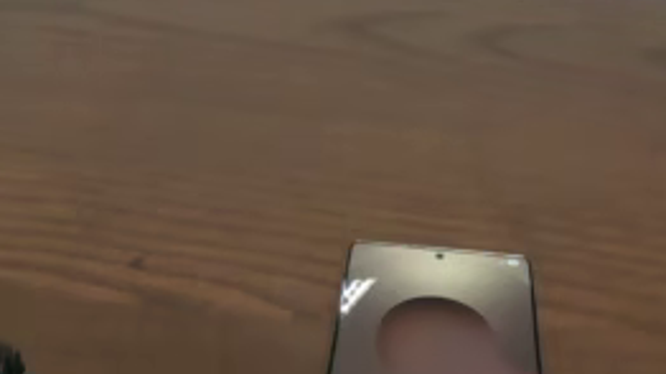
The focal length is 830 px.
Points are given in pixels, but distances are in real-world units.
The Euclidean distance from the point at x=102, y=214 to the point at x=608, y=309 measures 0.22 m.
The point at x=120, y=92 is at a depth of 0.45 m.
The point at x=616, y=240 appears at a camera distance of 0.37 m.
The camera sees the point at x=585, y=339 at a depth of 0.33 m.
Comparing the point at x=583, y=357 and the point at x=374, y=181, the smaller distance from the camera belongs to the point at x=583, y=357.
